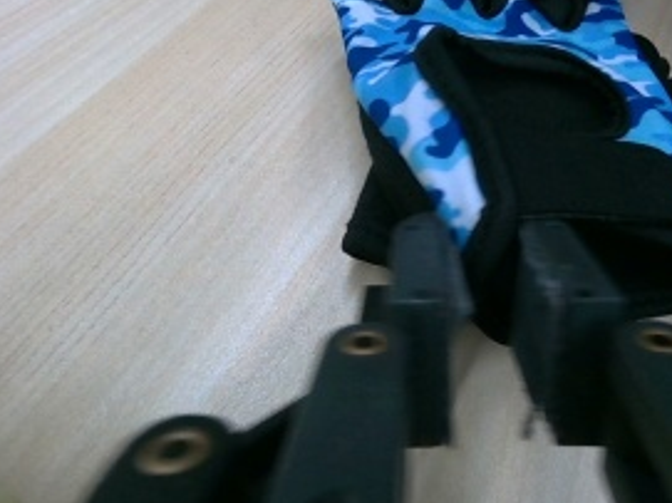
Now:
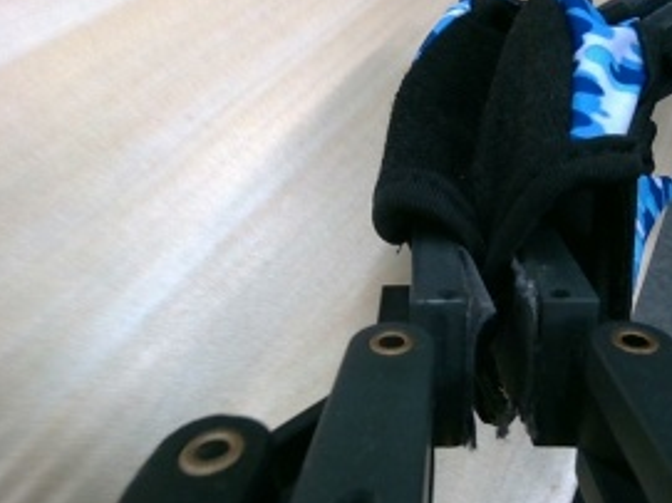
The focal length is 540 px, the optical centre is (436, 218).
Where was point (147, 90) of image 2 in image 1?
[185, 136]
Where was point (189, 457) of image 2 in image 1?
on the gripper
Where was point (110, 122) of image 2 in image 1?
[152, 178]
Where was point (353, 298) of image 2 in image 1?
hidden
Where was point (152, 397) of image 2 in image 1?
hidden
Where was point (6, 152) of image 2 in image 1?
[52, 229]
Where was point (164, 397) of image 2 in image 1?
hidden
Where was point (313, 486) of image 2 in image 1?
on the gripper
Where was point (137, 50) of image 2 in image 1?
[171, 95]
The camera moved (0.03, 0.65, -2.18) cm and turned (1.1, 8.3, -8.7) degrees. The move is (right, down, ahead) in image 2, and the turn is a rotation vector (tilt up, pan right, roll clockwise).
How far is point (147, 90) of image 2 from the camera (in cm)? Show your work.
Same point in image 1: (185, 136)
Lens distortion: small
Without the rotation = (185, 136) rotated by (-1.1, -8.3, 8.7) degrees = (100, 94)
Shift in x = 100 - 147 = -47 px
Pixels from centre = 100 - 436 = -336 px
Depth = (focal length * move right - pixels from centre * move ahead) / shift = (540 * 0.03 - (-336) * (-2.18)) / (-47) = (16.2 - 732.48) / (-47) = -716.28 / (-47) = 15.2 cm
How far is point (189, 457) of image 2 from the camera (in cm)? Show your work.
Same point in image 1: it moves with the camera, so can't triangulate
Estimated depth ≈ 5.5 cm
